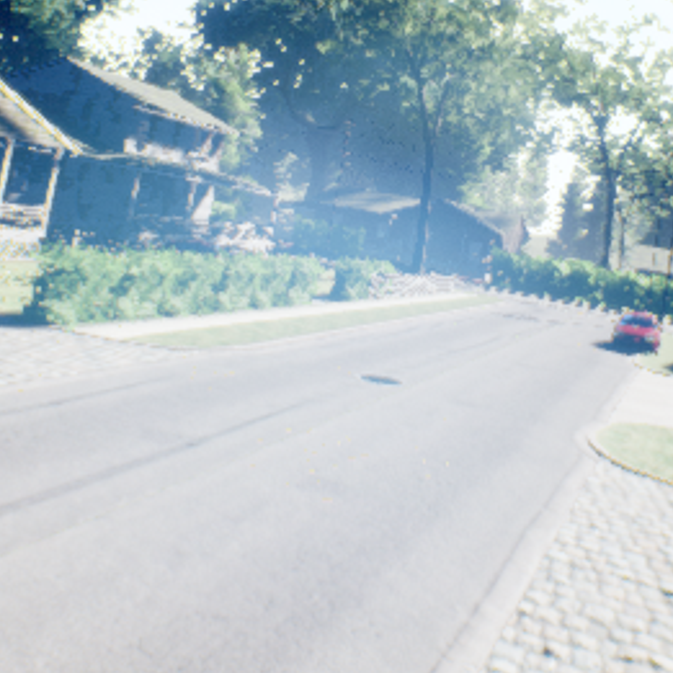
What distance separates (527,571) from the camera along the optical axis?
10811 mm

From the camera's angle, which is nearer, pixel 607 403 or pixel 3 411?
pixel 3 411

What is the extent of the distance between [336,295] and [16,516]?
30.2m

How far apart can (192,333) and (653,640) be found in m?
15.5

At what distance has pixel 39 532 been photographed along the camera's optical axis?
986cm

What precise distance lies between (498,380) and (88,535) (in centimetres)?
1577

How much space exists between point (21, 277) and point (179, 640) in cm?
2283

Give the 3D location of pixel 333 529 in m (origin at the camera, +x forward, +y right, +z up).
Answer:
(11.19, 0.02, -2.28)

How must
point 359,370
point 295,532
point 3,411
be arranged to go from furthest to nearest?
point 359,370 → point 3,411 → point 295,532

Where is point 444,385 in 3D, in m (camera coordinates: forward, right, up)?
(21.88, 2.85, -1.08)

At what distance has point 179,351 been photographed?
20520 millimetres

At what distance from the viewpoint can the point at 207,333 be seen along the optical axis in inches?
909

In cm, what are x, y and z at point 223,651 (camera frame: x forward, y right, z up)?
(809, -94, -260)

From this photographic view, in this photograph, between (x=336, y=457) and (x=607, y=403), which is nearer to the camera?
(x=336, y=457)

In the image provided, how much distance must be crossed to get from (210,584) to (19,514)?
2.51 m

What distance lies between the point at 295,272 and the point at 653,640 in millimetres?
23650

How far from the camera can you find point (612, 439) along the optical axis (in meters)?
18.4

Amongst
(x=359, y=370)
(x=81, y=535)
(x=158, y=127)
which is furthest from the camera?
(x=158, y=127)

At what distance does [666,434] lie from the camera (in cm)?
1985

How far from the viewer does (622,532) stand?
12.6 m

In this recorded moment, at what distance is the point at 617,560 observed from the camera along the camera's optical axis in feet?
37.7

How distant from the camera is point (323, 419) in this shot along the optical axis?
16.5m

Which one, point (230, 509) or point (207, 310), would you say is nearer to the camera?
point (230, 509)
